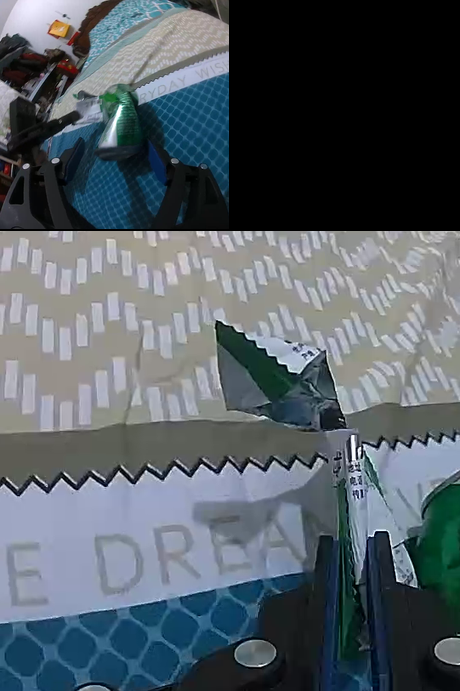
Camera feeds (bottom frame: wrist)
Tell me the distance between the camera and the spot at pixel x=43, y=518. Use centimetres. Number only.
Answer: 15.8
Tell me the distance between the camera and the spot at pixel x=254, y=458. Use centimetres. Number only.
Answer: 19.4
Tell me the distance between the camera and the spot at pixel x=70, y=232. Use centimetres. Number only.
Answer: 22.0
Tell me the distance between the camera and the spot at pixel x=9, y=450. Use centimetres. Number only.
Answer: 16.4
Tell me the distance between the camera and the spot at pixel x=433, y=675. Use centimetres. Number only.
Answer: 7.3
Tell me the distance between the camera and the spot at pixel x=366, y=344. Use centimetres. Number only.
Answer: 24.9
